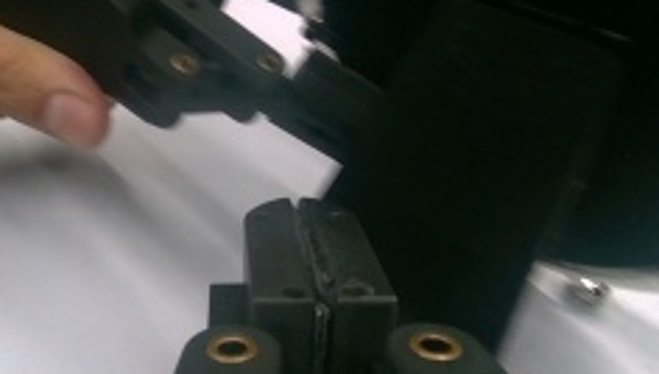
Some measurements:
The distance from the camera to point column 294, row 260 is 8.6cm.
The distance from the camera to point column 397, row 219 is 12.8cm.
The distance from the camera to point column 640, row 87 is 13.7cm.
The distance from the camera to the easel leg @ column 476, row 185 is 13.0cm.
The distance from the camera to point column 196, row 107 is 15.1cm.
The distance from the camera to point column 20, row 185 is 23.4cm.
